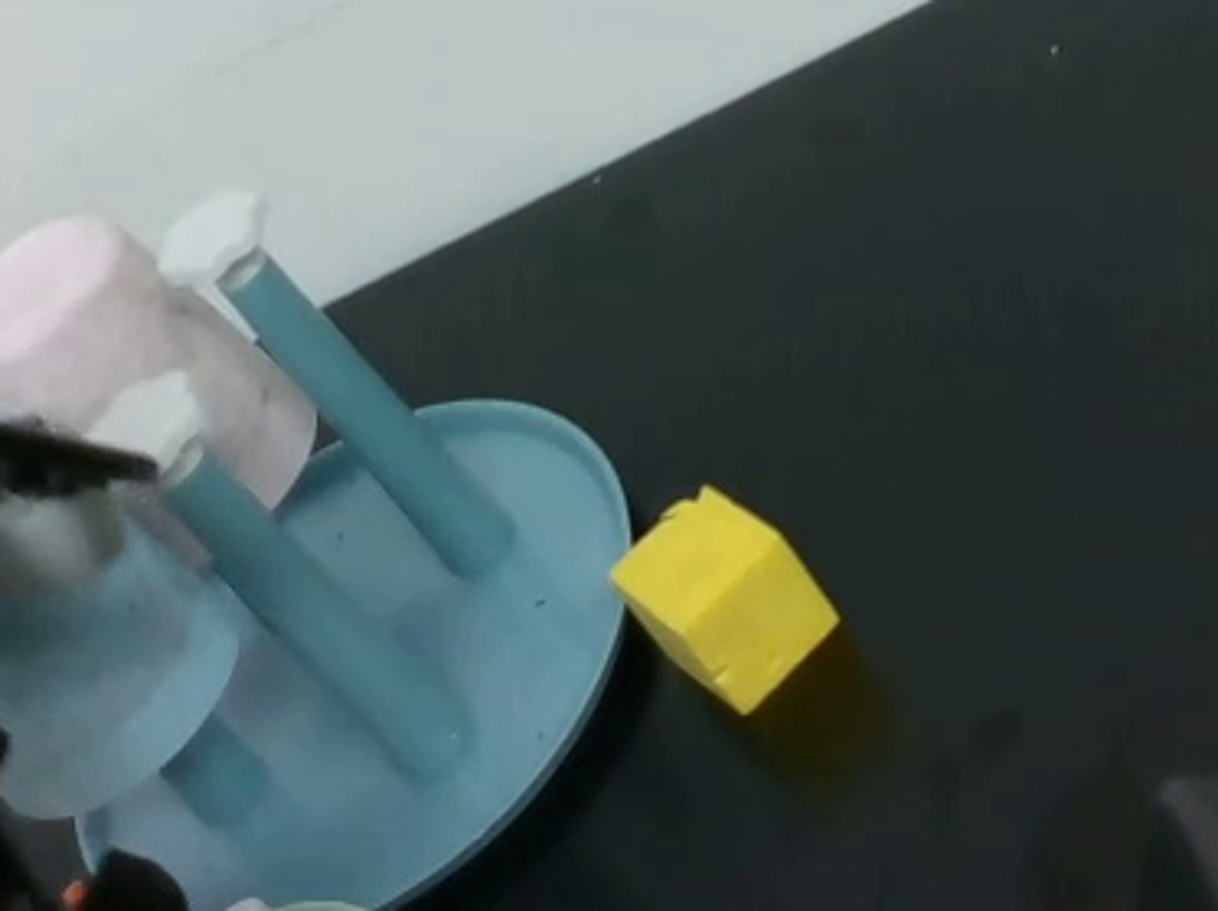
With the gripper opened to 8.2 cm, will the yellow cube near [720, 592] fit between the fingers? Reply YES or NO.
YES.
